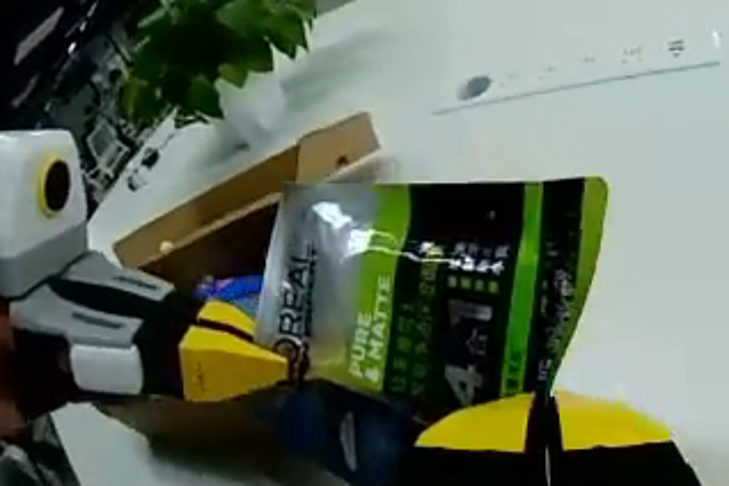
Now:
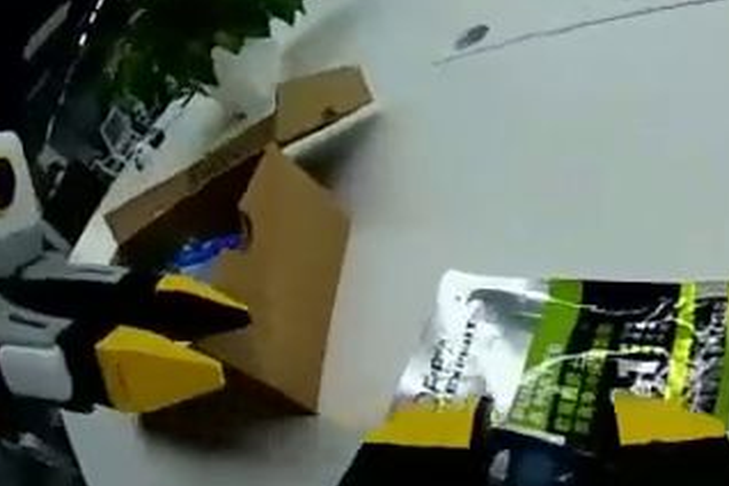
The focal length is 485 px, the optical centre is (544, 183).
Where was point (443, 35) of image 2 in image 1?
[445, 82]
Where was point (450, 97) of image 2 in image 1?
[455, 148]
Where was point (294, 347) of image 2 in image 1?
hidden
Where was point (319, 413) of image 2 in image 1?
hidden
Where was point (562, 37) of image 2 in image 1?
[562, 95]
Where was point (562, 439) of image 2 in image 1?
hidden
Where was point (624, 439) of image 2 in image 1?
on the gripper
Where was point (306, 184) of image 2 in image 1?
hidden
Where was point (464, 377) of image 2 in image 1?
hidden
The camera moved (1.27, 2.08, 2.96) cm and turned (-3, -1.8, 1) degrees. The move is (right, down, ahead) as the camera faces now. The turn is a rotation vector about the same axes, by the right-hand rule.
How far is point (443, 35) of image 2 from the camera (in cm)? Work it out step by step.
Same point in image 1: (445, 82)
Lens distortion: too large to triangulate
Depth by eye ≈ 50.9 cm
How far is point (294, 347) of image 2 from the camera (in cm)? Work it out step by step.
Same point in image 1: hidden, so can't triangulate
Depth by eye ≈ 24.8 cm
